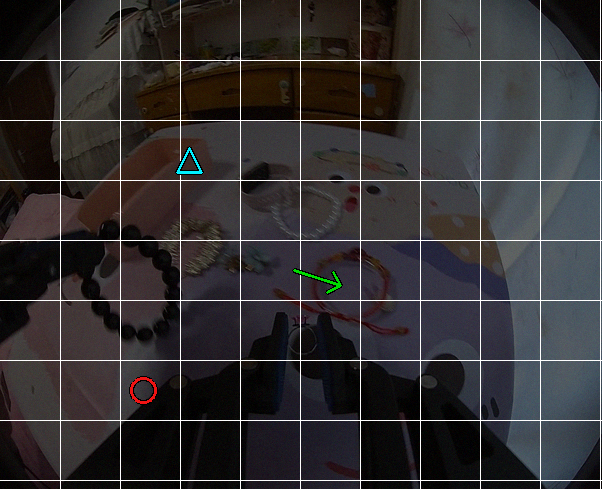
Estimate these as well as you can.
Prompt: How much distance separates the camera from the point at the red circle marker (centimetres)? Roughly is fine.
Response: ~13 cm

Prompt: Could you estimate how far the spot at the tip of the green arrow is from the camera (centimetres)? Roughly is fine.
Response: ~18 cm

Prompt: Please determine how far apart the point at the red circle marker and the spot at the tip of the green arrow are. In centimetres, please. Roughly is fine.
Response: ~18 cm

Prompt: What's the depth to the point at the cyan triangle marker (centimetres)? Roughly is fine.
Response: ~24 cm

